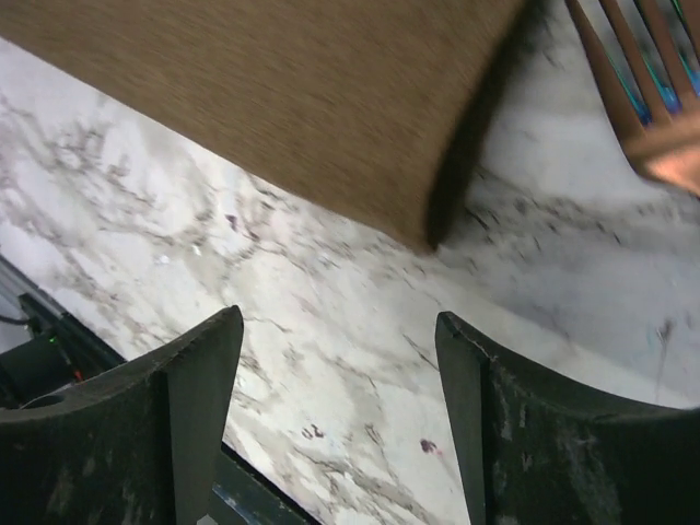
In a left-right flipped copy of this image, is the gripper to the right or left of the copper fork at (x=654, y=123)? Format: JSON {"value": "right"}
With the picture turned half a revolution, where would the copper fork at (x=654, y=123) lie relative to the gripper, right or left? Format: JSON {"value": "left"}
